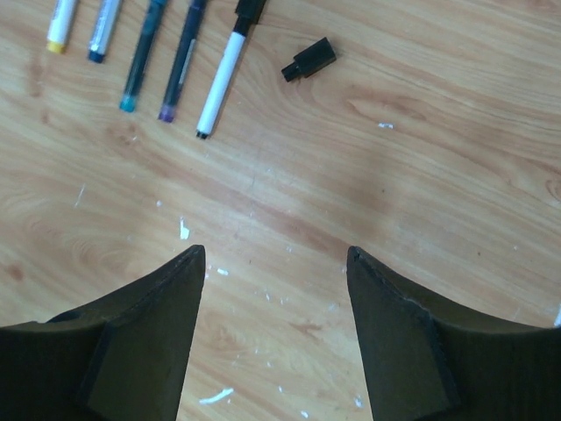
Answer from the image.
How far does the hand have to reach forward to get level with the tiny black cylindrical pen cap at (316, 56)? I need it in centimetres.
About 12.0 cm.

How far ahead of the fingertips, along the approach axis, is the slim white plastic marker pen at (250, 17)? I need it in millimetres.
About 144 mm.

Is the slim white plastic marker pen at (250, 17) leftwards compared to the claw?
Yes.

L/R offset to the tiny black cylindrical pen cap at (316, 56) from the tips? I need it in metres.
0.030 m to the right.

